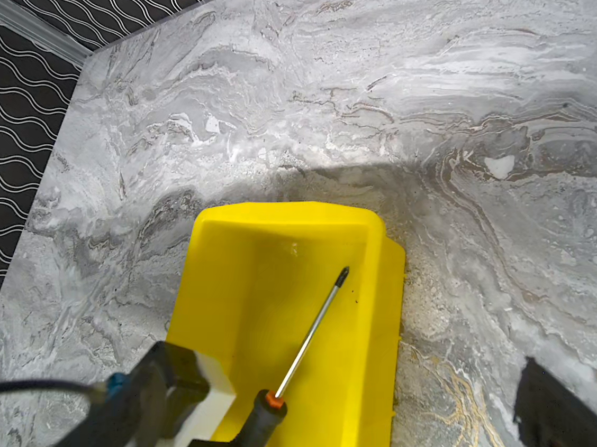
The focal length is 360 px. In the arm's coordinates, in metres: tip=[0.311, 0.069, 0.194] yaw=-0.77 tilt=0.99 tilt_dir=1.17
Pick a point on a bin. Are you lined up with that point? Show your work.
Bin: at (270, 271)
Spot straight below the gripper: (469, 366)
Offset right in the image ≈ -0.173 m
Offset up in the image ≈ 0.078 m
Image right, in the arm's axes = (cos(yaw), sin(yaw)) = (cos(-0.77), sin(-0.77)) = (0.718, -0.696)
Image up, in the arm's axes = (-sin(yaw), cos(yaw)) = (0.696, 0.718)
Move = offset right × image right + offset up × image up = -0.173 × (0.718, -0.696) + 0.078 × (0.696, 0.718) = (-0.070, 0.176) m
Target = tip + move = (0.311, 0.069) + (-0.070, 0.176) = (0.241, 0.245) m
Distance to move = √((-0.070)² + 0.176²) = 0.189 m
Lined up (within 0.02 m)? 0.189 ≥ 0.02, so no
